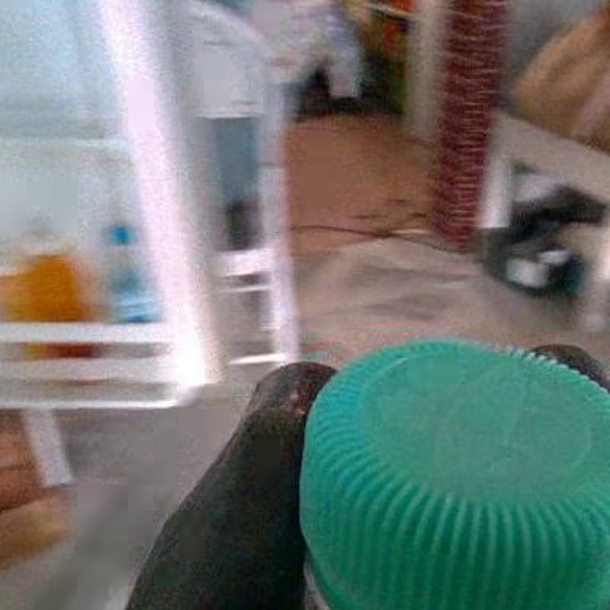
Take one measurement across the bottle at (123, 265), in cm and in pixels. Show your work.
Physical size ≈ 11.4 cm
Endpoints: (114, 227), (137, 322)
Apparent size = √((137 - 114)² + (322 - 227)²) = 98 px
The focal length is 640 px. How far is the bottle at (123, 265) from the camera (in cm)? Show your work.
Depth = focal length · physical size / apparent size = 640 · 11.4 / 98 = 74.4 cm
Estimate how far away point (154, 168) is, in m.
0.678
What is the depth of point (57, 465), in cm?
106.5
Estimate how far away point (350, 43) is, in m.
0.856
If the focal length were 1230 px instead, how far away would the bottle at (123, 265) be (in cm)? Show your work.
Depth = focal length · physical size / apparent size = 1230 · 11.4 / 98 = 143.1 cm
